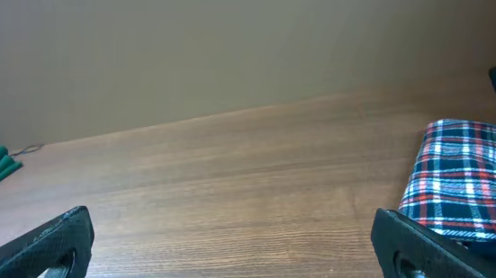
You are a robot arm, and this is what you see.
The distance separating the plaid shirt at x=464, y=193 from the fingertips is 0.278 m.
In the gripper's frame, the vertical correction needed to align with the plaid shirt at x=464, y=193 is 0.108 m down.
